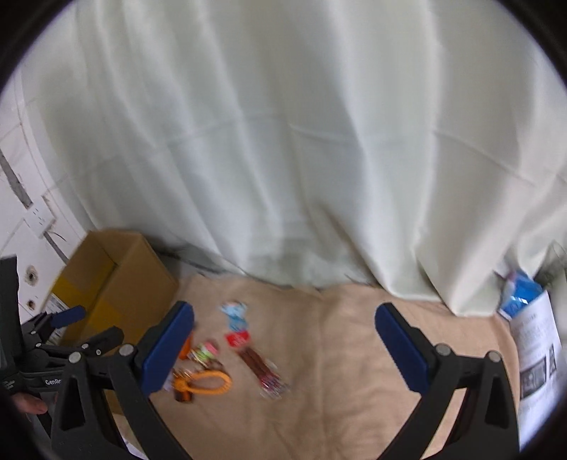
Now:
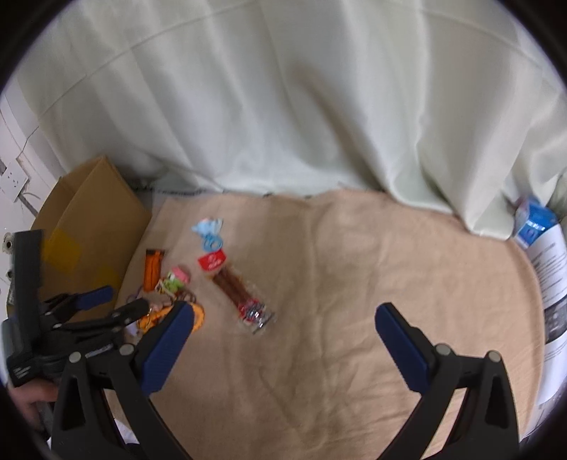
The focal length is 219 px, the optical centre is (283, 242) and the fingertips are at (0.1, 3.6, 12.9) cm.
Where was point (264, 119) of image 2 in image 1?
[287, 223]
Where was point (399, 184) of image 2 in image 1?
[394, 281]
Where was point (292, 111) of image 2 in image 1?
[310, 221]
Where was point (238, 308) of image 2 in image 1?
[259, 379]
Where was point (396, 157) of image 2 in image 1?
[394, 259]
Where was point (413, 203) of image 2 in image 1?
[405, 296]
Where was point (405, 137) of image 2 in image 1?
[403, 241]
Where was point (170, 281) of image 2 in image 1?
[202, 352]
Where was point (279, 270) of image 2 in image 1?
[293, 352]
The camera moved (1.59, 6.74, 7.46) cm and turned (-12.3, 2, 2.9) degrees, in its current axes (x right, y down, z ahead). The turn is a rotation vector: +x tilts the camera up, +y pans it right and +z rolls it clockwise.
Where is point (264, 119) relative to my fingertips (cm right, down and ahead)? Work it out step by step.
Same point in image 1: (287, 223)
Lens distortion: too large to triangulate
Depth ≈ 28.1 cm
Right of the camera ≈ -2.7 cm
Down from the camera ≈ -17.8 cm
Offset = (right, down, depth) − fingertips = (-2.7, -17.8, 28.1) − (0.1, 3.6, 12.9) = (-2.8, -21.4, 15.2) cm
Would closing now pinch that exact spot? no
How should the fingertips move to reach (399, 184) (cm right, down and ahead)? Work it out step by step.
Same point in image 1: (394, 281)
Lens distortion: too large to triangulate
Depth ≈ 26.6 cm
Right of the camera ≈ 16.1 cm
Down from the camera ≈ -8.0 cm
Offset = (right, down, depth) − fingertips = (16.1, -8.0, 26.6) − (0.1, 3.6, 12.9) = (16.0, -11.6, 13.7) cm
Would closing now pinch that exact spot? no
